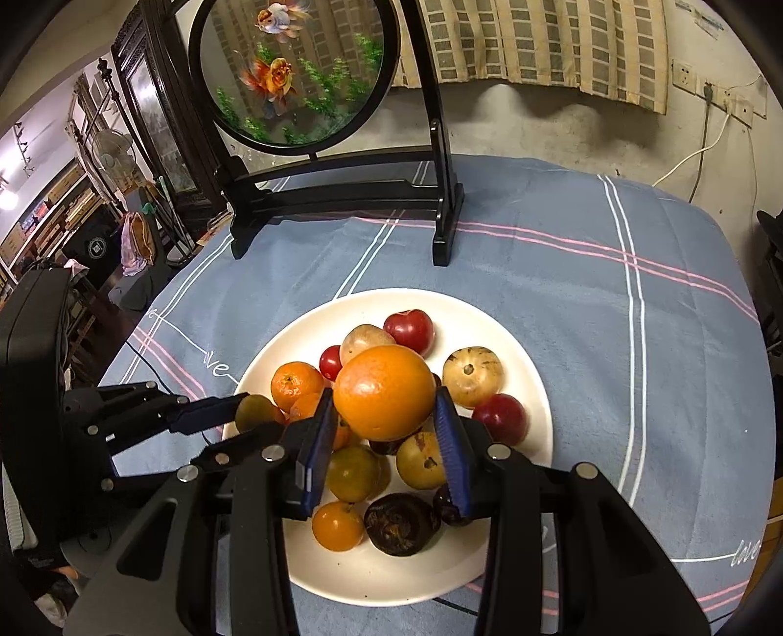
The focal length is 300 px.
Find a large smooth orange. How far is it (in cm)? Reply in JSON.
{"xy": [384, 391], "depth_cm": 10.2}
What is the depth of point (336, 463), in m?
0.182
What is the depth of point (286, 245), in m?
0.421
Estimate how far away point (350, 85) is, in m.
0.255
